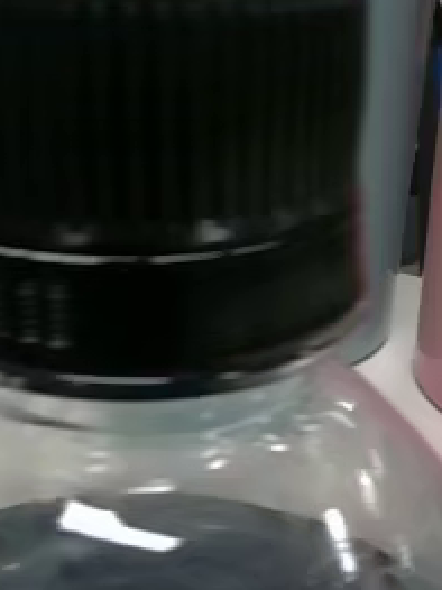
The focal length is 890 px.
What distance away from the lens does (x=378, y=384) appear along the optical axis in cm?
39.2

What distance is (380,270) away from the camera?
1.307ft

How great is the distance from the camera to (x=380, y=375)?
1.310 feet

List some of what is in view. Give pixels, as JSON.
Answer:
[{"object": "dark cap", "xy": [131, 146]}]

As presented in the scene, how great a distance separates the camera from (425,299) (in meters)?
0.381

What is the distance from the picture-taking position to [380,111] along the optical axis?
0.359m

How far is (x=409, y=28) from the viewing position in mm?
353
